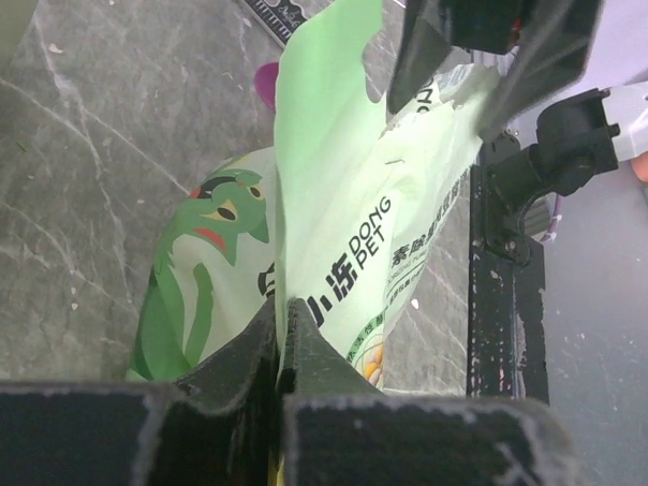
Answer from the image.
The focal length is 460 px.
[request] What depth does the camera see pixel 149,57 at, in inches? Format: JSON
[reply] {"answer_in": 15.9}
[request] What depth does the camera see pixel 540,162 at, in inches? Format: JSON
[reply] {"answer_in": 21.4}
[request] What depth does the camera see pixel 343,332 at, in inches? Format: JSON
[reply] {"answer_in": 6.6}
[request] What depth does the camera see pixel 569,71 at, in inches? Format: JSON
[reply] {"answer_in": 10.8}
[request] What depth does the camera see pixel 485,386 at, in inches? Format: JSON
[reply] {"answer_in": 18.8}
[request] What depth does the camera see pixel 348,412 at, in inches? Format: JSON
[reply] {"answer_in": 1.3}
